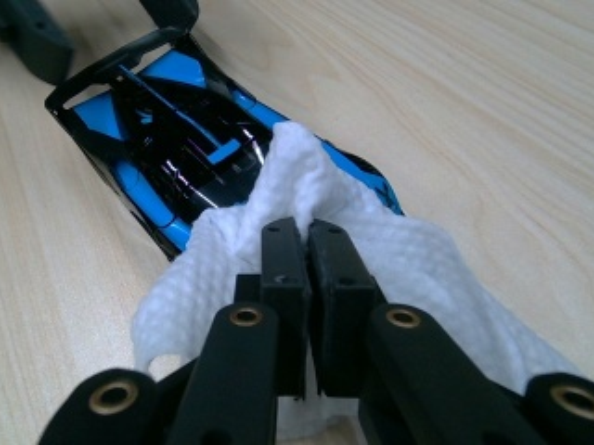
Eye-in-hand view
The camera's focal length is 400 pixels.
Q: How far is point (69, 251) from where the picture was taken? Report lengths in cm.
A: 14.9 centimetres.
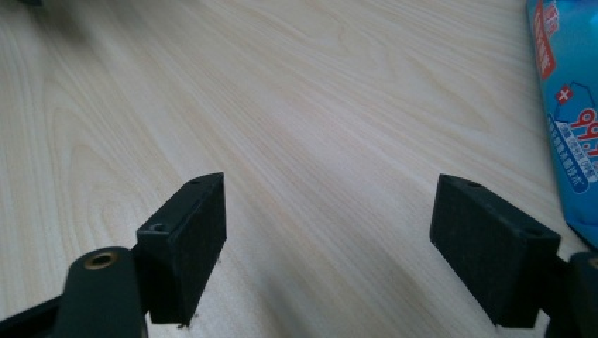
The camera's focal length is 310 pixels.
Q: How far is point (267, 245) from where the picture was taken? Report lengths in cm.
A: 12.7 centimetres.
